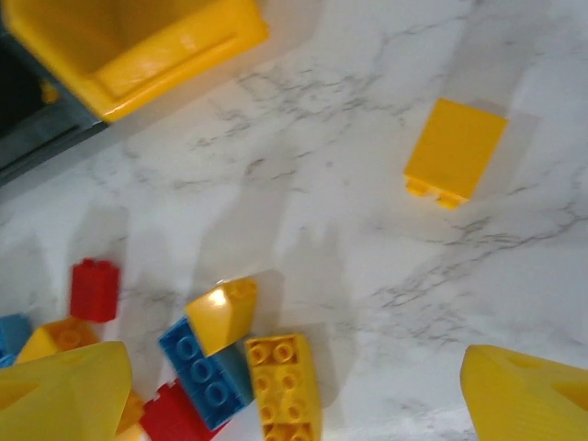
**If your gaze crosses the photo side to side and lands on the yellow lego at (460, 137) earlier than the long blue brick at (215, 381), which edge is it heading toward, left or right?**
Left.

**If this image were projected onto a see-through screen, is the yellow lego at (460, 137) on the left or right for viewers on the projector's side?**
Right.

